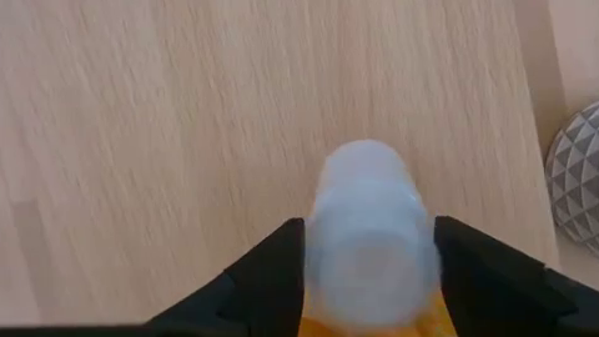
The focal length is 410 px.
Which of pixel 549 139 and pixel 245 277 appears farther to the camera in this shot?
pixel 549 139

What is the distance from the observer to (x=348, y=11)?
149mm

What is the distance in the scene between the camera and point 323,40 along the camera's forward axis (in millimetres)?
150

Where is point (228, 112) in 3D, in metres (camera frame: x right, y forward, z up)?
(-0.026, 0.155, 0.021)

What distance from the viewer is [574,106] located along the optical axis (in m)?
0.28

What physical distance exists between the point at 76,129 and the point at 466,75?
0.484 ft

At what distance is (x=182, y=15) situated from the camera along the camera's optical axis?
0.507 feet

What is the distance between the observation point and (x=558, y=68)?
0.924 feet

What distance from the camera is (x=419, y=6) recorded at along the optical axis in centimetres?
14.6

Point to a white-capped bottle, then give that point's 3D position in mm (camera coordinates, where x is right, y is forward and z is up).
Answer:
(367, 241), at (16, 93, -17)

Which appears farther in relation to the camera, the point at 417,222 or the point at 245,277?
the point at 417,222

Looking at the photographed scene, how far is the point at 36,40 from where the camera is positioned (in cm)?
16.0

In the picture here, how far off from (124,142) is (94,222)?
1.31 inches

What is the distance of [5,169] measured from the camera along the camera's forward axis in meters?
0.16

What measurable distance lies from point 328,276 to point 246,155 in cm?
7.3

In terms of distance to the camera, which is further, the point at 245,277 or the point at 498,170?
the point at 498,170

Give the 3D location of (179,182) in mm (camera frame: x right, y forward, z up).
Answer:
(-45, 159, -5)

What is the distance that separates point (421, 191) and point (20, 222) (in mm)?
154
